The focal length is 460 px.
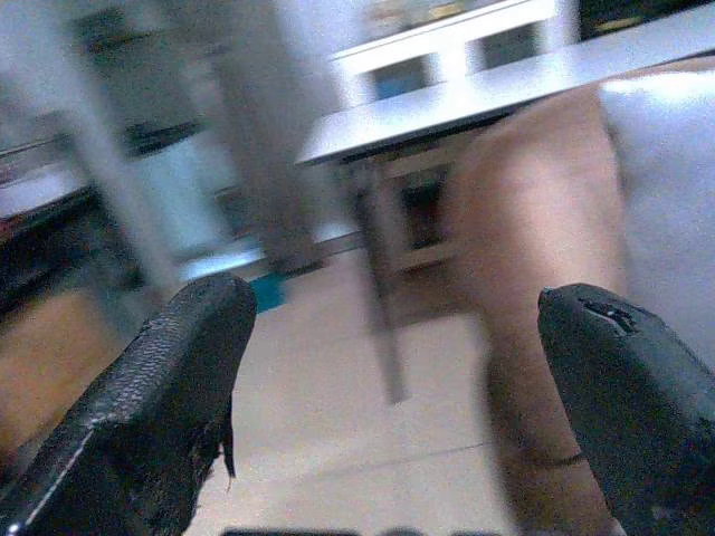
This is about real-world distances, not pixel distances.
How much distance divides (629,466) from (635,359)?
16 mm

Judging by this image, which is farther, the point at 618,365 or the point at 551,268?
the point at 551,268

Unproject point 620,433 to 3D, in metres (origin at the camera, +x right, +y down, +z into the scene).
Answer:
(0.041, 0.026, 0.072)

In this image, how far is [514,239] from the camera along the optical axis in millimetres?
532

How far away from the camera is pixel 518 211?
56.2cm

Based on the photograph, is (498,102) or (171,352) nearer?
(171,352)

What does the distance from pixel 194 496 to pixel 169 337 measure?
0.026 metres

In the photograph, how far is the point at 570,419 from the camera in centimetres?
8.9

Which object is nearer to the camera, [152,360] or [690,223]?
[152,360]

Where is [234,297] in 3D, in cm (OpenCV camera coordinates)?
(-2.2, 0.5, 7.6)

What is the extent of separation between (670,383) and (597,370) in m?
0.014

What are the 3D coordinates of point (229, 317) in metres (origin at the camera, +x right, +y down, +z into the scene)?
(-0.022, 0.008, 0.075)

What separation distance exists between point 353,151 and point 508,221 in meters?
0.396

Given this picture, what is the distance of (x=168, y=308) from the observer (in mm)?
85

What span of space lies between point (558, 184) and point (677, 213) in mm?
250

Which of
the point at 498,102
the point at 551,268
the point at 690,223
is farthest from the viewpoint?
the point at 498,102

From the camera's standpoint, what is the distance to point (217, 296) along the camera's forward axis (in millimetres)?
75

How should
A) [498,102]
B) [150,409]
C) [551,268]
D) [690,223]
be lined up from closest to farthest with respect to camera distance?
1. [150,409]
2. [690,223]
3. [551,268]
4. [498,102]

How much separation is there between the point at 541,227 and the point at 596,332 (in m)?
0.508

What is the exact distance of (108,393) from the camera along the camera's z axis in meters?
0.061

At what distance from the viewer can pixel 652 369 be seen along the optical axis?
6.8cm

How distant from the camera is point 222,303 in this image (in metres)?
0.074

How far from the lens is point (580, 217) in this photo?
627mm
